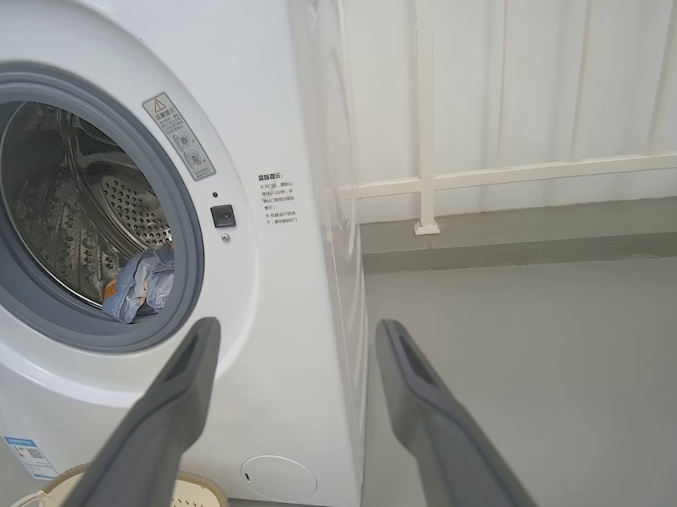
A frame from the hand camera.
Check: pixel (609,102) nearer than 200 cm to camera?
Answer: Yes.
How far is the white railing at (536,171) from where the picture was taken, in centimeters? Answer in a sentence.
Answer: The camera sees the white railing at (536,171) at a depth of 124.0 cm.
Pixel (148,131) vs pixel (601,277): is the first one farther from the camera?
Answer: No.
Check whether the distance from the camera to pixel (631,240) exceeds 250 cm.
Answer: No.
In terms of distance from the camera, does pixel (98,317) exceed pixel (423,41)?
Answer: No.
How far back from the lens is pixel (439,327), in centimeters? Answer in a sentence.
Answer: Pixel (439,327) sits 98.0 cm from the camera.
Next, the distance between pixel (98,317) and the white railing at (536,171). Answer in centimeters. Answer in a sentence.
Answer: The estimated distance from the white railing at (536,171) to pixel (98,317) is 120.4 cm.
